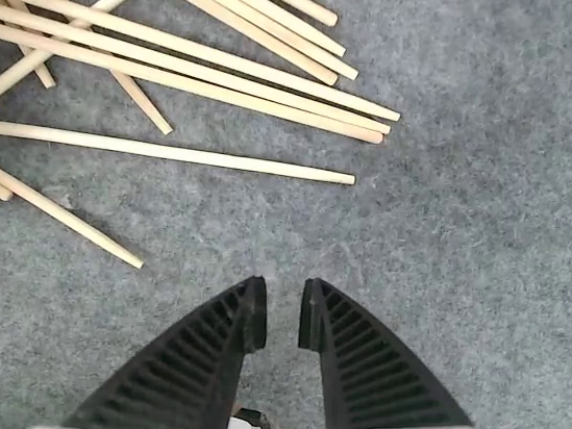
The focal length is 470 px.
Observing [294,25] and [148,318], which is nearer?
[294,25]

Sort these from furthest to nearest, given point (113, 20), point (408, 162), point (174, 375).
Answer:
point (408, 162)
point (113, 20)
point (174, 375)

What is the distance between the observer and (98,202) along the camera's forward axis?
0.732 feet

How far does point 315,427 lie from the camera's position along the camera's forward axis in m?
0.246

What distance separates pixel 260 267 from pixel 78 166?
0.096 meters

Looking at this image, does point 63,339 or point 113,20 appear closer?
point 113,20

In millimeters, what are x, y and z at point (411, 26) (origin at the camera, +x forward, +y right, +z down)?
(219, 59, -88)

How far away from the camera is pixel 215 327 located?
112mm

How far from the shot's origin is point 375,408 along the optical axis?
0.086 m

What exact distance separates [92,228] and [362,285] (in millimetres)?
132

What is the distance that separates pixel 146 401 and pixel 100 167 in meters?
0.157

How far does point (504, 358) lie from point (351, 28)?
18.8 cm

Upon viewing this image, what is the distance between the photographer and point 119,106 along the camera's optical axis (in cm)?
21.7

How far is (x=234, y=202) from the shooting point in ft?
0.745

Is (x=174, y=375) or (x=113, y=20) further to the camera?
(x=113, y=20)

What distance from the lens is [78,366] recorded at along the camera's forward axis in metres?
0.235

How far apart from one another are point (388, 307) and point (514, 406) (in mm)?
94

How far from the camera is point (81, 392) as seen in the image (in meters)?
0.238

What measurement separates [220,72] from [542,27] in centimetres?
15.5

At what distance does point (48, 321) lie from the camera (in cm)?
23.1

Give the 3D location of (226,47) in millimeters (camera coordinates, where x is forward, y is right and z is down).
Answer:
(216, -27, -76)

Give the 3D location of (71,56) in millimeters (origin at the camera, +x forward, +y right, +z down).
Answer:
(208, -93, -68)

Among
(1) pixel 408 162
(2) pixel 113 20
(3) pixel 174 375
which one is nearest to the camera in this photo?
(3) pixel 174 375
